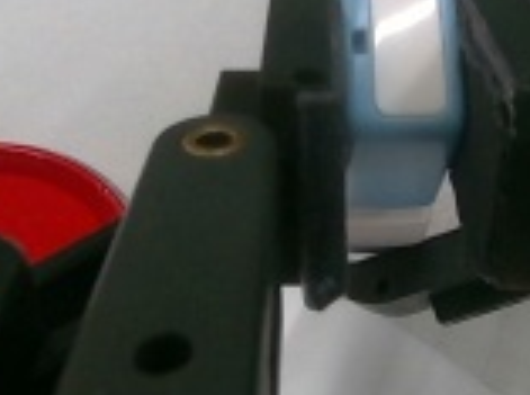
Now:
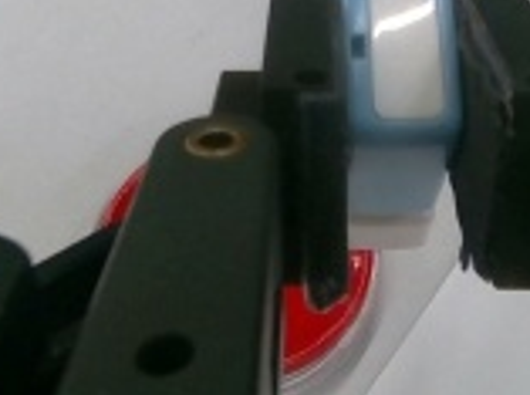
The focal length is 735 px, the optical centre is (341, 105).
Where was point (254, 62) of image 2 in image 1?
[42, 50]
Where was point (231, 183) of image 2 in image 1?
on the gripper
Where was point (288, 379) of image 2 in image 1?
out of view
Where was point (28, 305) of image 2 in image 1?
on the gripper
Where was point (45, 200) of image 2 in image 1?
out of view
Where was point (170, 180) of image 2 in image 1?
on the gripper
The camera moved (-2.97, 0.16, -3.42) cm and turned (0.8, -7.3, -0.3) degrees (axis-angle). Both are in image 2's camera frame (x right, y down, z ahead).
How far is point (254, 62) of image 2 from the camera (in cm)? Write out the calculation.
Match in image 1: (42, 50)
Lens distortion: small
With the camera's turn undone = (42, 50) rotated by (-0.8, 7.3, 0.3) degrees = (147, 61)
Disparity in x = 147 - 254 = -107 px
Pixels from centre = 147 - 341 = -194 px
Depth = (focal length * move right - pixels from centre * move ahead) / disparity = (735 * (-2.97) - (-194) * (-3.42)) / (-107) = (-2182.95 - 663.48) / (-107) = -2846.43 / (-107) = 26.6 cm
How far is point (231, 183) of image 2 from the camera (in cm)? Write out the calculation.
Match in image 1: it moves with the camera, so can't triangulate
Depth ≈ 7.1 cm
